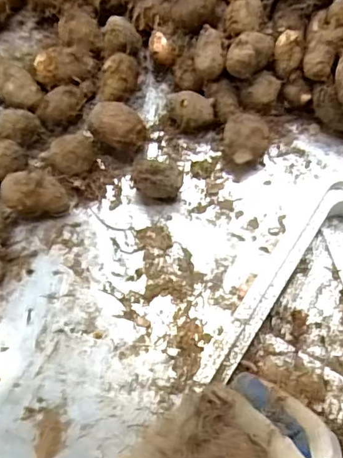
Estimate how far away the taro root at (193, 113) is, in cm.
51.4
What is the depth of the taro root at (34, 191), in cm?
48.2
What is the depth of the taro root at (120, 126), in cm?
50.1
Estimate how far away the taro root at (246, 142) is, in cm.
50.9
